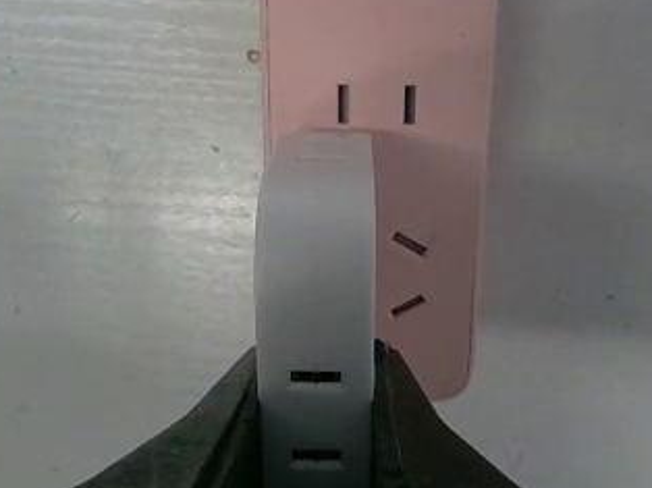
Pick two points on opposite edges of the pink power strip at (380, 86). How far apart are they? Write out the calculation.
Actual size ≈ 4.3 cm
Edge pixels: (266, 86), (491, 86)
Size in the image = 491 - 266 = 225 px
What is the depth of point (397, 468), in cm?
9.0
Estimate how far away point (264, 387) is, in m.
0.12
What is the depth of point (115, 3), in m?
0.18
